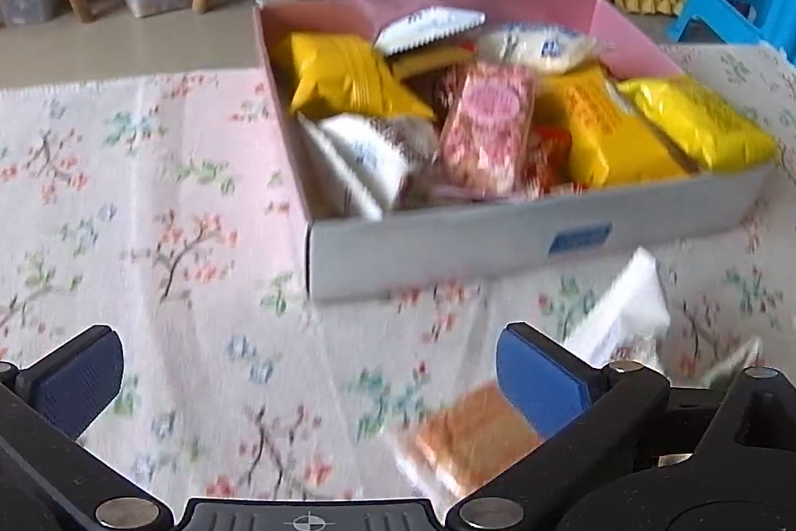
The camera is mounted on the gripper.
* **the pink-patterned packet near [483, 142] breadth:** 0.038 meters
* **est. distance the snack box near [353, 259] to the pink-patterned packet near [483, 142]:** 0.078 meters
